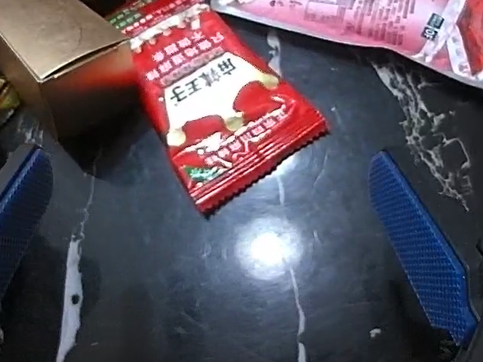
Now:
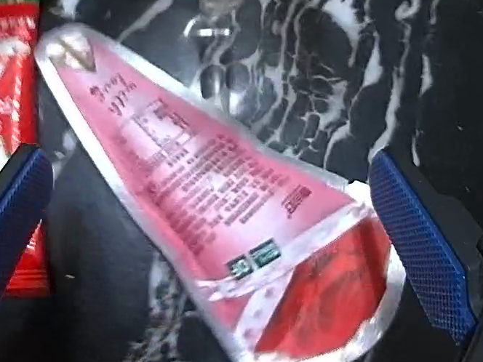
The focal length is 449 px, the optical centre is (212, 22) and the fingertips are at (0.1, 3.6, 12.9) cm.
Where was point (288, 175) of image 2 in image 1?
out of view
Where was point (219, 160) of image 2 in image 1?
out of view
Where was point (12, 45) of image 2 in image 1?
[195, 8]
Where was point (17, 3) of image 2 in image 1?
out of view
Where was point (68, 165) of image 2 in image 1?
[282, 53]
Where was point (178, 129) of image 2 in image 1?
out of view
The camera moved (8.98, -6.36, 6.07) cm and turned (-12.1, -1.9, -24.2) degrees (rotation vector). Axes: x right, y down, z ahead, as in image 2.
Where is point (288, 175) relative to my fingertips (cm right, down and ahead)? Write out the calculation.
Same point in image 1: out of view, so can't triangulate
Depth ≈ 13.6 cm
Right of the camera ≈ 2.4 cm
Down from the camera ≈ 4.9 cm
Offset = (right, down, depth) - fingertips = (2.4, 4.9, 13.6) - (0.1, 3.6, 12.9) = (2.3, 1.3, 0.7) cm
Is that point where the fingertips would close? maybe
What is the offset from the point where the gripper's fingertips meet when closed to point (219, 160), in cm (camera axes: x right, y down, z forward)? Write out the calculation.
Same point in image 1: out of view, so can't triangulate
Depth ≈ 13.6 cm
Right of the camera = (x - centre x) * depth / focal length = (219 - 212) * 13.6 / 449 = 0.2 cm
Down from the camera = (y - centre y) * depth / focal length = (160 - 22) * 13.6 / 449 = 4.2 cm
Offset = (right, down, depth) - fingertips = (0.2, 4.2, 13.6) - (0.1, 3.6, 12.9) = (0.1, 0.6, 0.7) cm
Is that point where the fingertips would close? yes
